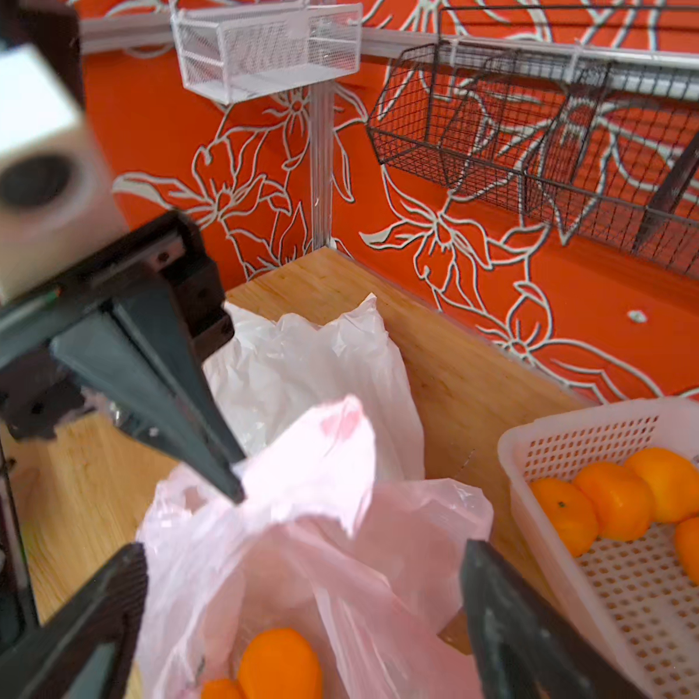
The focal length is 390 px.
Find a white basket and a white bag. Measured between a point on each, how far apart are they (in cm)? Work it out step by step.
White basket: pixel (253, 52), depth ≈ 53.7 cm
White bag: pixel (288, 365), depth ≈ 58.0 cm
Offset in the image plane ≈ 40.6 cm
Depth offset = 58.0 - 53.7 = 4.3 cm
Total distance = √(offset in the image plane² + depth offset²) = √(40.6² + 4.3²) = 40.8 cm
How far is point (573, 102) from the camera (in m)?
0.474
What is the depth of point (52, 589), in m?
0.429
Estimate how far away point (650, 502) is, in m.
0.414
